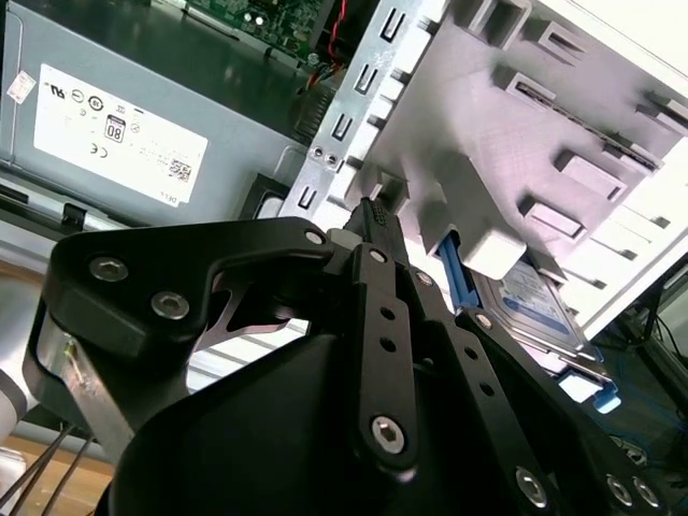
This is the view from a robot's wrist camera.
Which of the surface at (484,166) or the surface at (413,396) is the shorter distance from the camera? The surface at (413,396)
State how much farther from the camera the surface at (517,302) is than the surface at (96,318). 22.9 cm
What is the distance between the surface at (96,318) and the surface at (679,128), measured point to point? 39.2 cm
